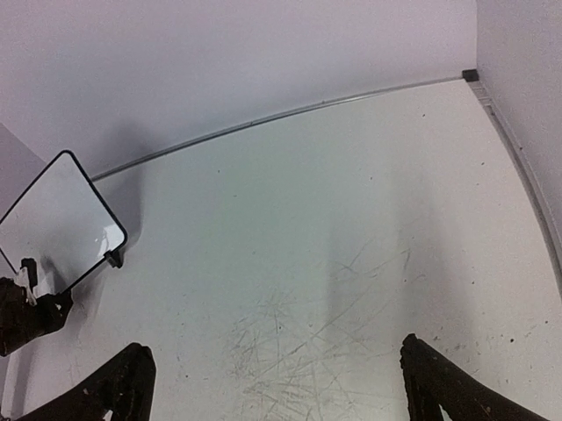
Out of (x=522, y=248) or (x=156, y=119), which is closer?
(x=522, y=248)

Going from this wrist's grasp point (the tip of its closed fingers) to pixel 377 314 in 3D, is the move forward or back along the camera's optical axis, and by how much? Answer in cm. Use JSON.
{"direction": "forward", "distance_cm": 21.1}

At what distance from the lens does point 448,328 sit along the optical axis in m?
0.263

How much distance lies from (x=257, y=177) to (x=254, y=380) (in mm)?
307

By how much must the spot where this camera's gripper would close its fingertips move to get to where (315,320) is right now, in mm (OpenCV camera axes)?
(45, 75, 236)

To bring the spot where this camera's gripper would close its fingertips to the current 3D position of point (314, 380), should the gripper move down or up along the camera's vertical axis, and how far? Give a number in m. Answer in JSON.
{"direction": "down", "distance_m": 0.132}

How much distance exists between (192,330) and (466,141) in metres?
0.468

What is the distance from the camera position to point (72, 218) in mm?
467

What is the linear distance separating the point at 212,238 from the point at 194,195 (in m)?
0.111

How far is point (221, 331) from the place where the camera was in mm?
367

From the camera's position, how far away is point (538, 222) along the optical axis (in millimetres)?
268

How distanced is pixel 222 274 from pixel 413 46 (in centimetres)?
48.4

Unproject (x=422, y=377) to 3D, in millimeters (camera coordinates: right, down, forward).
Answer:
(48, 54, 79)

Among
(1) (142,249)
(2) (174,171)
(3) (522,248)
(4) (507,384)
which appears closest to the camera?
(4) (507,384)

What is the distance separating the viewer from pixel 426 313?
28.2cm

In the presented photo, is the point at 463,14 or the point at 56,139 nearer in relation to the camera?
the point at 463,14

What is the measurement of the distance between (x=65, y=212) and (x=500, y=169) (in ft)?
2.289

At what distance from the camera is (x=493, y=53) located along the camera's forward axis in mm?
345

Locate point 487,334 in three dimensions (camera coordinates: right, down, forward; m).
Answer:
(0.220, 0.128, 0.241)

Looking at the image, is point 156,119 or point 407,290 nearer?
point 407,290

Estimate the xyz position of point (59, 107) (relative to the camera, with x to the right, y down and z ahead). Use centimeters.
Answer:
(-53.0, -25.5, 58.7)

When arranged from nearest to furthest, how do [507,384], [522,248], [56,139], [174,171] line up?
1. [507,384]
2. [522,248]
3. [174,171]
4. [56,139]

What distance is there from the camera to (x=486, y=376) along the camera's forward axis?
8.64 inches

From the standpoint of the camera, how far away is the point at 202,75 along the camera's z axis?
525 millimetres

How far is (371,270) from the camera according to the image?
33.4cm

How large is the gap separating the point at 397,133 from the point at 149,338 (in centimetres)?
48.6

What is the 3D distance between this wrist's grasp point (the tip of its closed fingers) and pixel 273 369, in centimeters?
25.7
